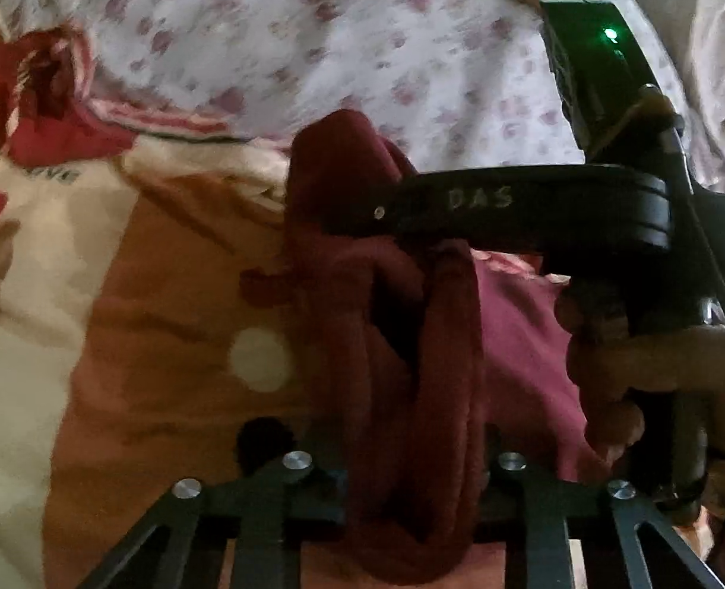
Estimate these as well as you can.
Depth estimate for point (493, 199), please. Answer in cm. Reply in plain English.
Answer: The distance from the camera to point (493, 199) is 8.7 cm.
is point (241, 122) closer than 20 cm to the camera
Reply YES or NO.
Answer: NO
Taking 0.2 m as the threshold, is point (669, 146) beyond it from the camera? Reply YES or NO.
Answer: NO
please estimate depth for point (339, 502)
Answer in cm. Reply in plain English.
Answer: The distance between the lens and point (339, 502) is 7.2 cm.
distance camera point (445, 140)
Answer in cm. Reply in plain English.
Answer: The camera is separated from point (445, 140) by 36.4 cm.
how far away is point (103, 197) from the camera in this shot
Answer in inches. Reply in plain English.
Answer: The range from the camera to point (103, 197) is 7.3 in.
